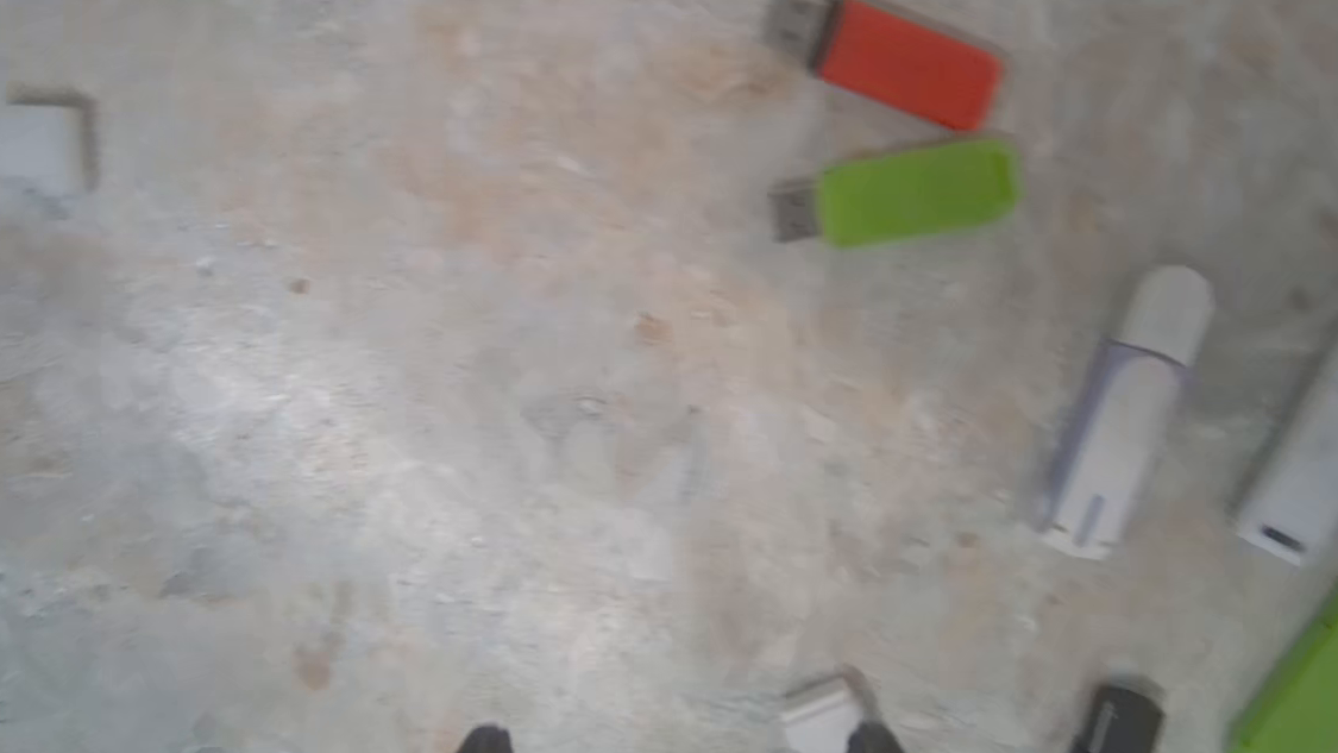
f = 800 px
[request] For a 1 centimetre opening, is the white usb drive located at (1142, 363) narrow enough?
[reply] no
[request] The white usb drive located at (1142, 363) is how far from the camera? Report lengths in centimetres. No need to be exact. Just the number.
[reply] 19
